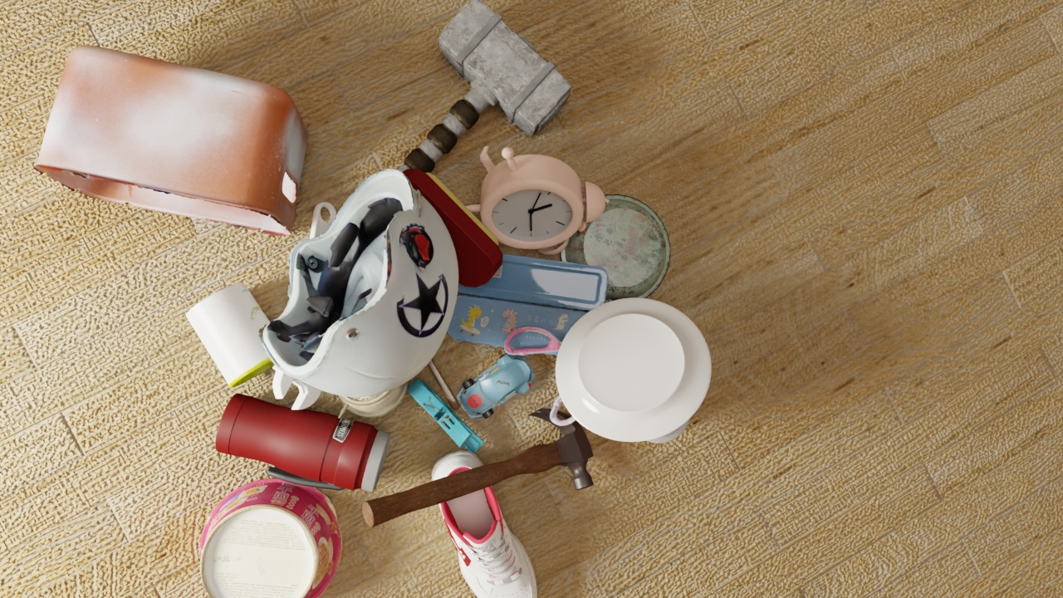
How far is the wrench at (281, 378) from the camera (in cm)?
96.8
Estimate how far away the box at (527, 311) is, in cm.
100.9
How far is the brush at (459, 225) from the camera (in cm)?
96.6
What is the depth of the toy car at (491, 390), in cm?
102.0
